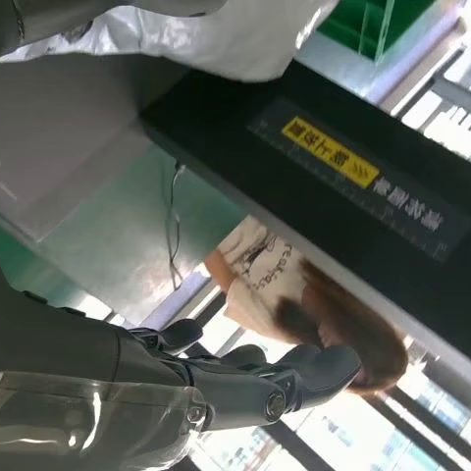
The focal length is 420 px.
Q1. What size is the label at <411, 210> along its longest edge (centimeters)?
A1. Approximately 18.1 centimetres.

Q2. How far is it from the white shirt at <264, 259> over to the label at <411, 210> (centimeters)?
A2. Approximately 86.2 centimetres.

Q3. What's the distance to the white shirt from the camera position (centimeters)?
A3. Approximately 115.7 centimetres.

